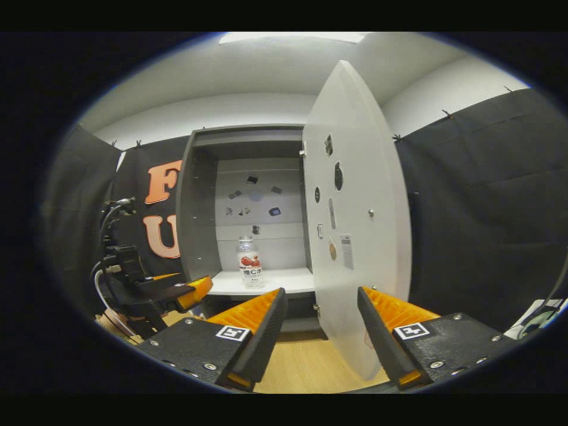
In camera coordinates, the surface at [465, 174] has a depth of 61.4 cm.
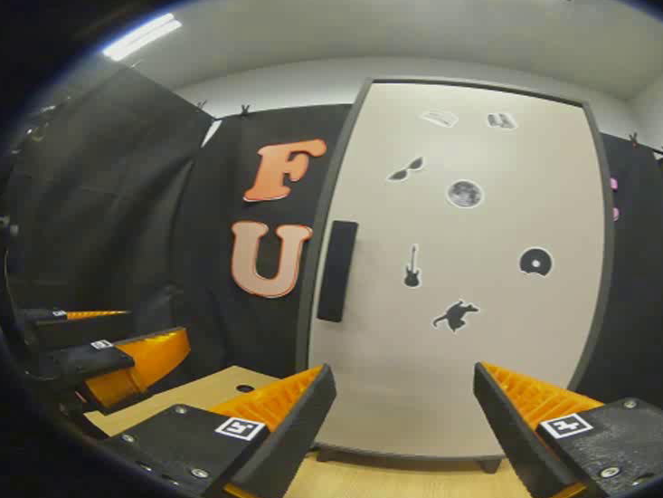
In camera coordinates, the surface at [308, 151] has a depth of 106.8 cm.
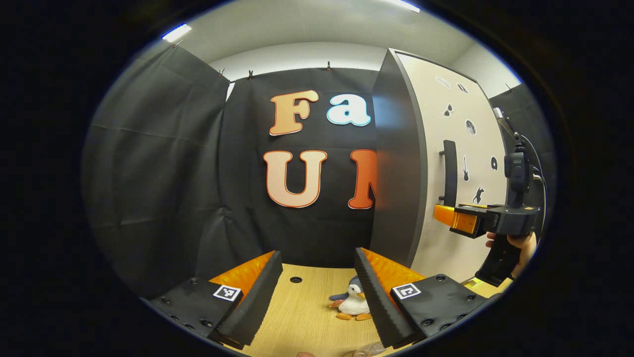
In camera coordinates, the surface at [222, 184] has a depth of 77.2 cm.
